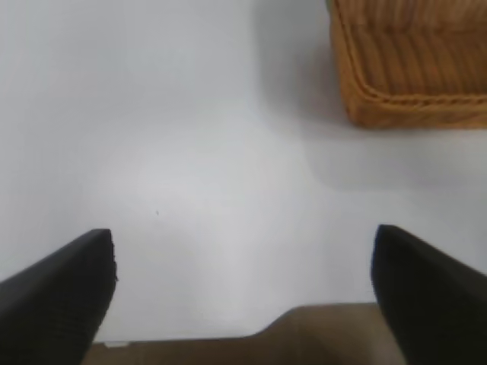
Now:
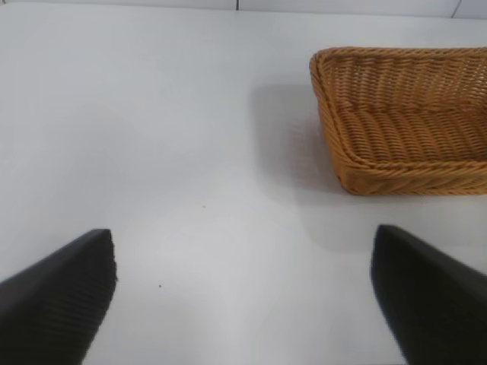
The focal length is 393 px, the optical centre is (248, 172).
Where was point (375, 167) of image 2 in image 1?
[390, 101]
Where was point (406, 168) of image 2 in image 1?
[423, 102]
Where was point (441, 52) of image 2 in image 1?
out of view
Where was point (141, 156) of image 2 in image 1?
[132, 80]
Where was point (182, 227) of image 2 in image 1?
[178, 160]
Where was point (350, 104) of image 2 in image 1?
[365, 22]
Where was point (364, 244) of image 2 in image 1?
[368, 181]
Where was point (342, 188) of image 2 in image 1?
[349, 121]
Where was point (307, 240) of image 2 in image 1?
[309, 176]
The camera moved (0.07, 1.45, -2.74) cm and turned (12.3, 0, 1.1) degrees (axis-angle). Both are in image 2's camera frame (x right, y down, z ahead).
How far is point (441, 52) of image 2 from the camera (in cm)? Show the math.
Same point in image 1: out of view, so can't triangulate
Depth by eye ≈ 47.9 cm
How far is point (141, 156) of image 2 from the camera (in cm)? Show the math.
Same point in image 1: (132, 80)
Lens distortion: small
With the camera's turn undone = (132, 80) rotated by (-12.3, 0, -1.1) degrees = (134, 168)
Parallax in y = 168 − 156 = 12 px
Pixels from centre = 168 − 172 = -4 px
Depth = (focal length × move down − pixels from centre × move ahead) ÷ parallax = (393 × 1.45 − (-4) × (-2.74)) ÷ 12 = (569.85 − 10.96) ÷ 12 = 558.89 ÷ 12 = 46.6 cm
